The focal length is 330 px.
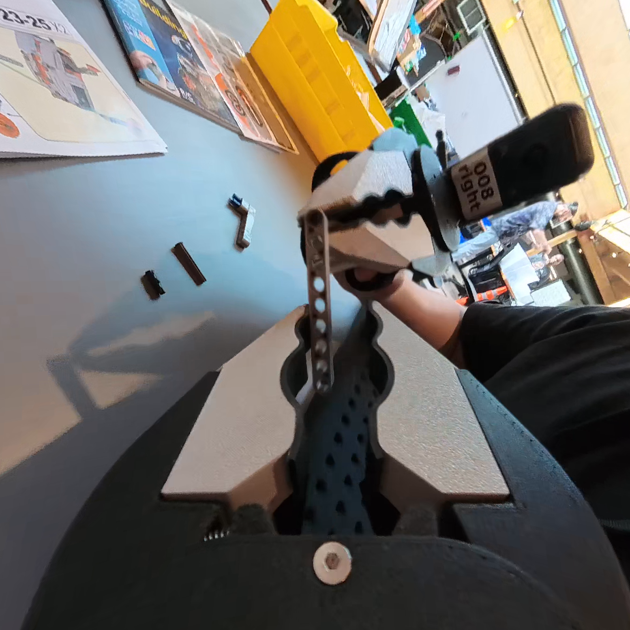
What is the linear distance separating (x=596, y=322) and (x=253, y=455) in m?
0.390

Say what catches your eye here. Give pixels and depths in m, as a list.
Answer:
- smooth grey tabletop (58,241): 0.186 m

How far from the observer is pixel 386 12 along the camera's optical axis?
1.108 m

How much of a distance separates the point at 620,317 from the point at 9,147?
483mm

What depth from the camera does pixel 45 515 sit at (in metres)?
0.133

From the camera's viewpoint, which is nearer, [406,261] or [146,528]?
[146,528]

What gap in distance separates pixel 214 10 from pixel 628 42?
6995 millimetres

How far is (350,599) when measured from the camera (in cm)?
4.3

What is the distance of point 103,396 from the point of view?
167 mm

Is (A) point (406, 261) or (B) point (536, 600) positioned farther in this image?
(A) point (406, 261)

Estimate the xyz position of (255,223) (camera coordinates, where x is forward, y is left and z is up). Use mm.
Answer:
(334, 55, 88)

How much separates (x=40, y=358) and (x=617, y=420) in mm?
373

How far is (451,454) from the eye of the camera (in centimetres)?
6.6

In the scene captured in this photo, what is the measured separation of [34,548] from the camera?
12.6 centimetres

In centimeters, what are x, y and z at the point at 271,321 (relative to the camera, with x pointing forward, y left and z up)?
(28.8, 3.5, -0.7)

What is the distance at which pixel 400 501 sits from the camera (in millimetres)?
67

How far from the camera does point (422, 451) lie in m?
0.068
